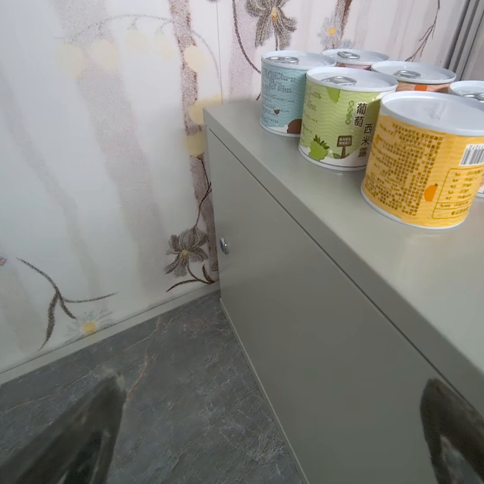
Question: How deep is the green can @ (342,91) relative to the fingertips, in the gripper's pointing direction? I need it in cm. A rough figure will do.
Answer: 18 cm.

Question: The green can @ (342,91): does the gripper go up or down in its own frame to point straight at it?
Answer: Up.

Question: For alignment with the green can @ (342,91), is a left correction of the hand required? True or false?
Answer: False.

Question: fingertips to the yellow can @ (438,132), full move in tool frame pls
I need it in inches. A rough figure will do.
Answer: 4 in right, 2 in up, 4 in forward.

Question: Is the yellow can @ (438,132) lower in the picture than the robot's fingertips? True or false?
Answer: False.

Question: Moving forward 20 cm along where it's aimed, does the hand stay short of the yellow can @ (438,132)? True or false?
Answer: False.

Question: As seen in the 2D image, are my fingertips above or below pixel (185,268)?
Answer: Below.

